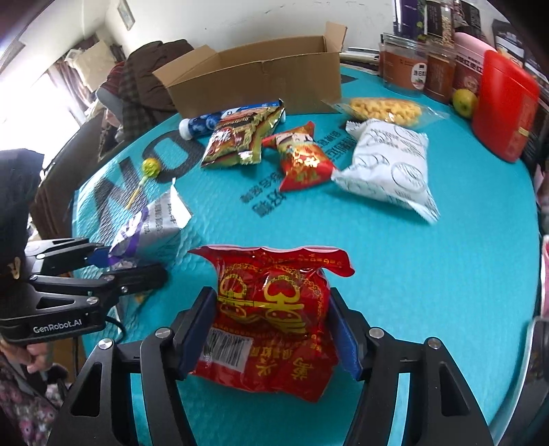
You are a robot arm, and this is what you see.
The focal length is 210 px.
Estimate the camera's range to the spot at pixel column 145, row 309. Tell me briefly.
Roughly 0.146 m from the viewpoint.
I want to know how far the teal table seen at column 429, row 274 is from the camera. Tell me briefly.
0.115 m or so.
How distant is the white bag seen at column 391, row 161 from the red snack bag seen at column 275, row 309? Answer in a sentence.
That's roughly 0.124 m.
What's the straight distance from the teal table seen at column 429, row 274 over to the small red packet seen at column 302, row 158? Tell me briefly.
Straight line: 0.129 m.
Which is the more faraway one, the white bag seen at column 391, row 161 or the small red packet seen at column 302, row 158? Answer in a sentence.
That would be the small red packet.
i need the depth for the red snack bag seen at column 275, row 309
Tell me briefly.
Estimated at 0.094 m.
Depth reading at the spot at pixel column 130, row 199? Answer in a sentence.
I'd say 0.231 m.
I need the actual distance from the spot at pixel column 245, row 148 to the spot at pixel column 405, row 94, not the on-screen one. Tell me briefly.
Looks like 0.305 m.
